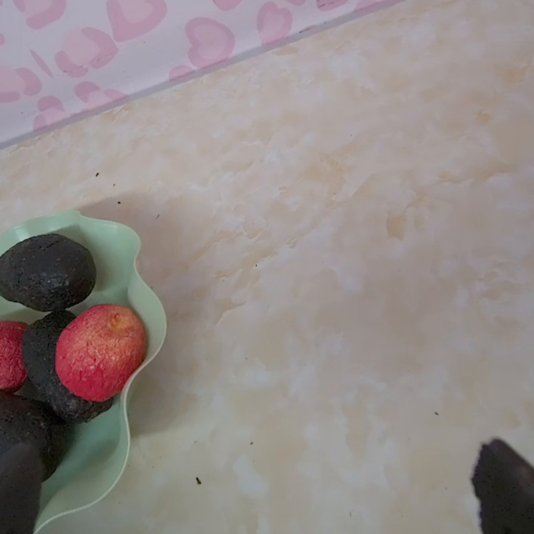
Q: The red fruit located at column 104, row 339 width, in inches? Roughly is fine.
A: Maybe 2in.
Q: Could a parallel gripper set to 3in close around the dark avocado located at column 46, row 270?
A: yes
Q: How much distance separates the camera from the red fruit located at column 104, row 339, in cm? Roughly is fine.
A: Estimated at 28cm.
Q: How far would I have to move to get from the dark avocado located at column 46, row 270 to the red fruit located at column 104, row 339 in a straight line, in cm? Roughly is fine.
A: About 7cm.
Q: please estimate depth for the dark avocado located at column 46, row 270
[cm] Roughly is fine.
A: It's 31cm away.
